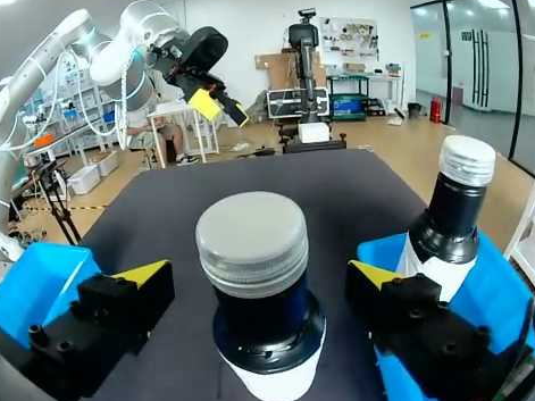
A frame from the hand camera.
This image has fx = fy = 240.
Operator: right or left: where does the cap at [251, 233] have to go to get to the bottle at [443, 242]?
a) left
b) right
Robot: b
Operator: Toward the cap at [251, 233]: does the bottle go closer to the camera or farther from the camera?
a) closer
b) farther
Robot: a
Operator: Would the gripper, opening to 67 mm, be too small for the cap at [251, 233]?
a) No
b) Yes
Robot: a
